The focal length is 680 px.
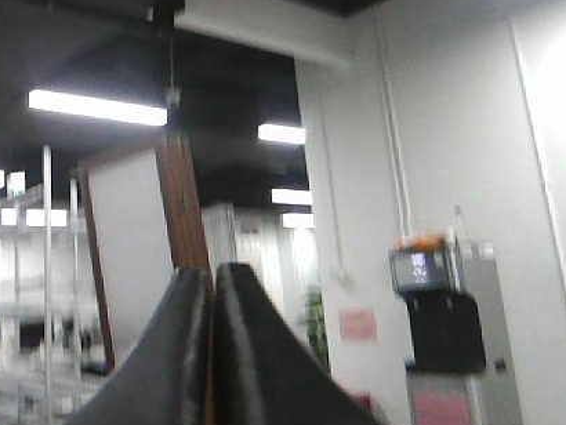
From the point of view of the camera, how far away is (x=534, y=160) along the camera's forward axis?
13.592 ft

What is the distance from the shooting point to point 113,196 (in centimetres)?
238.0

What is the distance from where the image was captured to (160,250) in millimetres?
2218

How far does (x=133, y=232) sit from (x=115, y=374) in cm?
228.9

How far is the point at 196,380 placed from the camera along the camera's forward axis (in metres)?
0.09

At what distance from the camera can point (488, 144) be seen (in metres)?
4.35

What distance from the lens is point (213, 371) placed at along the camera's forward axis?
0.11m

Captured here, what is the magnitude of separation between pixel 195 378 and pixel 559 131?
429.6 cm

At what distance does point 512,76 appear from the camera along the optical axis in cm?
427.2

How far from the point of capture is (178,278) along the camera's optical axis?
0.352ft

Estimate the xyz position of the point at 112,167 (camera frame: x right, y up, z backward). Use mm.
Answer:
(-604, 155, -2369)

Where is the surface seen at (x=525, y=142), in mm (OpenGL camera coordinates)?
(1416, 420, -4192)

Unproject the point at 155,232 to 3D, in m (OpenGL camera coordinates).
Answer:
(-0.419, -0.068, -2.228)

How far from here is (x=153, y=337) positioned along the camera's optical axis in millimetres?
91
